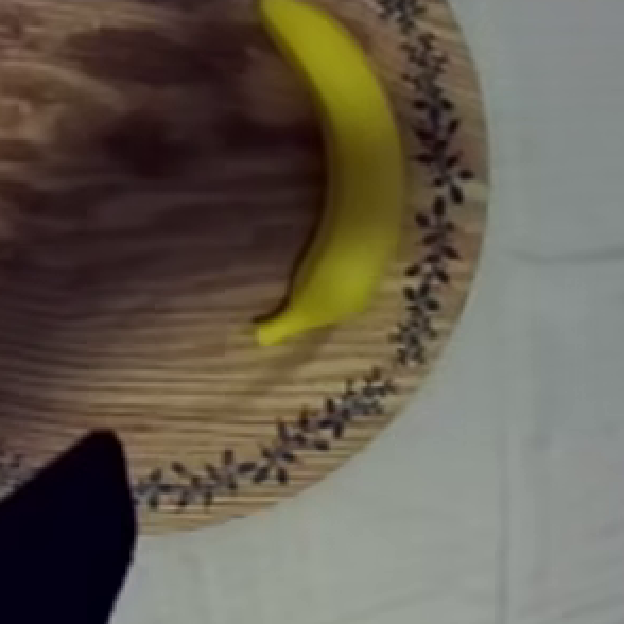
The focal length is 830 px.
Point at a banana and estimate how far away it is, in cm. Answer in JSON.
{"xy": [357, 168], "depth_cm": 32.8}
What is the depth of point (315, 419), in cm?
36.2
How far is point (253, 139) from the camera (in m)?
0.343
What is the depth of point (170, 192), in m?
0.334
